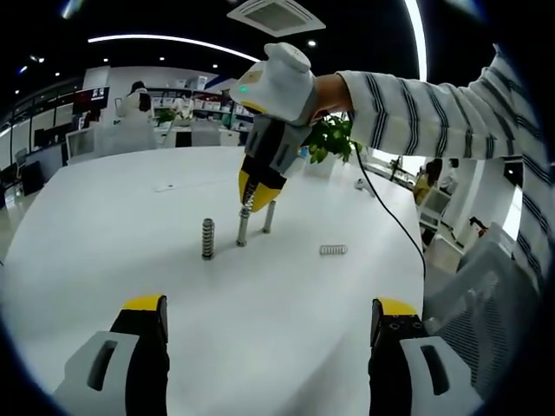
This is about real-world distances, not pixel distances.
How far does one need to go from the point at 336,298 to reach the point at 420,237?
18.59 inches

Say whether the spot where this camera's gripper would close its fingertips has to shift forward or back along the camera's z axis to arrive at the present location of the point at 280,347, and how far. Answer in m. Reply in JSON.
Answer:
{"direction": "forward", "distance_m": 0.030}

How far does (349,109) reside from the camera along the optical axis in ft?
0.624

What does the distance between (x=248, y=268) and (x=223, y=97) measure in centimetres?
446.1

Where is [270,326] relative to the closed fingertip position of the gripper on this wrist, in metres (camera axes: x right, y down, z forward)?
(-0.007, 0.055, 0.050)

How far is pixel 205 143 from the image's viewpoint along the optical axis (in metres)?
2.153

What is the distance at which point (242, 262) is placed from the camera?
24.6 centimetres

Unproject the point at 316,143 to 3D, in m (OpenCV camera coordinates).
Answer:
(0.187, -0.316, 0.738)

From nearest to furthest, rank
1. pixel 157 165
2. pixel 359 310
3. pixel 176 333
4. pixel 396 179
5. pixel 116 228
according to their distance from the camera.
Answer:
pixel 176 333, pixel 359 310, pixel 116 228, pixel 157 165, pixel 396 179

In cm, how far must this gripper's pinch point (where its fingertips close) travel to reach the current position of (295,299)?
10.1

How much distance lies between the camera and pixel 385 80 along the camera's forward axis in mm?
147

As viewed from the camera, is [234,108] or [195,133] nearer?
[195,133]

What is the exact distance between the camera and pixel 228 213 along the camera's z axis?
358 mm

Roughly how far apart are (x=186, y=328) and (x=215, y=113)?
6.066 meters

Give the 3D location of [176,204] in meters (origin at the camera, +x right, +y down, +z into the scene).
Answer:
(-0.205, -0.025, 0.348)

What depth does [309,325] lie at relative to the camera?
6.81 inches

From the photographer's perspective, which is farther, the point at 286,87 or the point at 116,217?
the point at 116,217

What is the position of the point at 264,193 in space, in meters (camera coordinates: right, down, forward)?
(-0.012, -0.028, 0.225)

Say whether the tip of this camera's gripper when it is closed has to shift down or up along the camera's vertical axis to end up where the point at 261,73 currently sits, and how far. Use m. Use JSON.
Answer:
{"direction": "up", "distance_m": 0.187}

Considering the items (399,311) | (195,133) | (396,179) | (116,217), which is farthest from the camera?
(396,179)

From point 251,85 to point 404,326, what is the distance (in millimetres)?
207

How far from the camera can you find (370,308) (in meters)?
0.203

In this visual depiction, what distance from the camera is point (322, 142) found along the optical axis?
2.405ft

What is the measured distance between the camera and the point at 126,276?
16.4cm

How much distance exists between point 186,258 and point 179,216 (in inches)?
4.63

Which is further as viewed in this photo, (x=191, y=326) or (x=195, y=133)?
(x=195, y=133)

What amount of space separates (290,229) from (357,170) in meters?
1.426
